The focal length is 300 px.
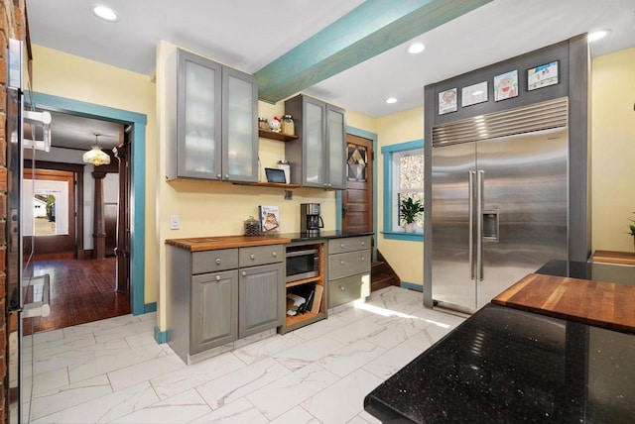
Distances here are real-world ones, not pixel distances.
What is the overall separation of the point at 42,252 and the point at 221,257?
25.3 feet

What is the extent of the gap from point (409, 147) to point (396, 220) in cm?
118

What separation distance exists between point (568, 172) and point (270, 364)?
3.02 metres

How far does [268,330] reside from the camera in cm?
277

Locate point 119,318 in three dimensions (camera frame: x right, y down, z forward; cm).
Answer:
(-216, 116, 325)

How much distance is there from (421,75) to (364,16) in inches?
54.1

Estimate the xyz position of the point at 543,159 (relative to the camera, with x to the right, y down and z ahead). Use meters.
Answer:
(2.09, -0.49, 2.75)

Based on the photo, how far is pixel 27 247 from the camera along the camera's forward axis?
4.24 feet

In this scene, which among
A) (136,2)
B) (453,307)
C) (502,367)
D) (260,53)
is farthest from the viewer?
(453,307)

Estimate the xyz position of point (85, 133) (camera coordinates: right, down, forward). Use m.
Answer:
(-4.30, -1.46, 5.52)

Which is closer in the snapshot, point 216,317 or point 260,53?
point 216,317

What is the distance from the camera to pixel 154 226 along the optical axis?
11.1 ft

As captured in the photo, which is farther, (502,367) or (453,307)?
(453,307)

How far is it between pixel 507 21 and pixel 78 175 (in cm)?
910

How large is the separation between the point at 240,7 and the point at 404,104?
271cm

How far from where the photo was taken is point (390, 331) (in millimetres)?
2922

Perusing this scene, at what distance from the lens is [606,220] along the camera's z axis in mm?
2822

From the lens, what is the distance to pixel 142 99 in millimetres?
3254

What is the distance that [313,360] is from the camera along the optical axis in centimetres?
237

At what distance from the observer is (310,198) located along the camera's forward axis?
3.94 meters

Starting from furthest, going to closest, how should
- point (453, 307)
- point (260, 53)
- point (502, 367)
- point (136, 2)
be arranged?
1. point (453, 307)
2. point (260, 53)
3. point (136, 2)
4. point (502, 367)

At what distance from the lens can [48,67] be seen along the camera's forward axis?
2711 mm

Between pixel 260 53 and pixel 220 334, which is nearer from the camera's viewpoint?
pixel 220 334
